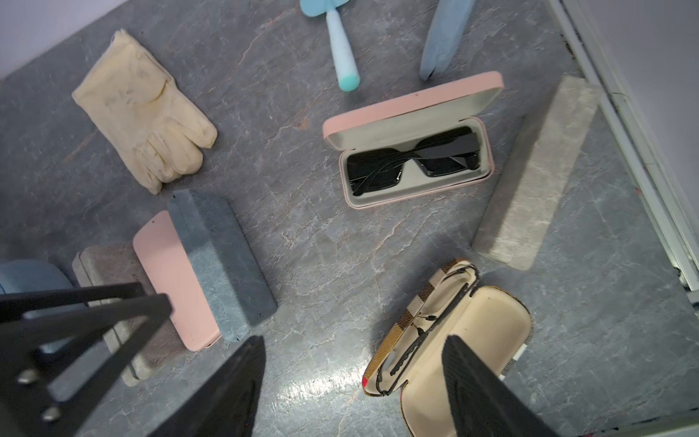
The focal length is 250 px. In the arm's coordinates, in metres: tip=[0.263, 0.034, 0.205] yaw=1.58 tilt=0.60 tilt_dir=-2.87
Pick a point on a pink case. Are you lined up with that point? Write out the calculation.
Pink case: at (161, 254)
Spot straight below the gripper: (381, 278)
Offset right in the picture ~ -0.270 m
Offset up in the picture ~ 0.024 m
Picture right, in the arm's axes = (cos(yaw), sin(yaw)) = (cos(1.58), sin(1.58)) = (-0.009, 1.000)
Picture up, in the arm's axes = (-sin(yaw), cos(yaw)) = (-1.000, -0.009)
Move = offset right * picture right + offset up * picture up = -0.270 * (-0.009, 1.000) + 0.024 * (-1.000, -0.009) = (-0.022, -0.270) m
Goal = tip + move = (0.263, 0.034) + (-0.022, -0.270) = (0.241, -0.236) m
Distance to move = sqrt((-0.022)**2 + (-0.270)**2) = 0.271 m
Lined up (within 0.02 m)? 0.271 >= 0.02, so no
